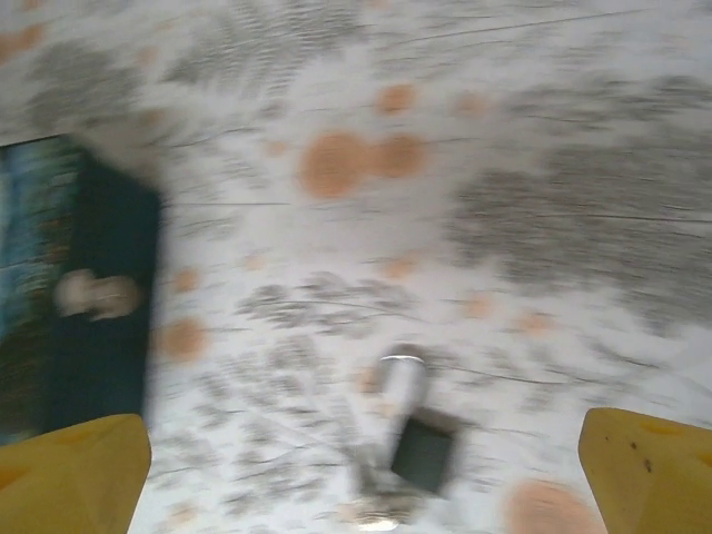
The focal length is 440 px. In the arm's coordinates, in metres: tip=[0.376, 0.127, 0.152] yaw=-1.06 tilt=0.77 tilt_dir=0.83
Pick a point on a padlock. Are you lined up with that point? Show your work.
Padlock: pixel (424, 453)
Where the gripper would land, going straight down: (438, 408)
Error right in the image ≈ -0.008 m
Error up in the image ≈ -0.020 m
Image right, in the arm's axes = (cos(yaw), sin(yaw)) = (cos(-1.06), sin(-1.06)) = (0.489, -0.872)
Image up, in the arm's axes = (-sin(yaw), cos(yaw)) = (0.872, 0.489)
Move = error right * image right + error up * image up = -0.008 * (0.489, -0.872) + (-0.020) * (0.872, 0.489) = (-0.021, -0.003) m
Target = tip + move = (0.376, 0.127) + (-0.021, -0.003) = (0.355, 0.124) m
Distance to move = sqrt((-0.021)^2 + (-0.003)^2) = 0.021 m
Lined up (within 0.02 m)? 0.021 >= 0.02, so no
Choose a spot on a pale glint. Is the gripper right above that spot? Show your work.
Pale glint: pixel (376, 510)
Where the gripper would land, going straight down: (438, 408)
Error right in the image ≈ -0.034 m
Error up in the image ≈ -0.049 m
Image right, in the arm's axes = (cos(yaw), sin(yaw)) = (cos(-1.06), sin(-1.06)) = (0.489, -0.872)
Image up, in the arm's axes = (-sin(yaw), cos(yaw)) = (0.872, 0.489)
Move = error right * image right + error up * image up = -0.034 * (0.489, -0.872) + (-0.049) * (0.872, 0.489) = (-0.059, 0.006) m
Target = tip + move = (0.376, 0.127) + (-0.059, 0.006) = (0.317, 0.133) m
Distance to move = sqrt((-0.059)^2 + 0.006^2) = 0.059 m
Lined up (within 0.02 m)? 0.059 >= 0.02, so no
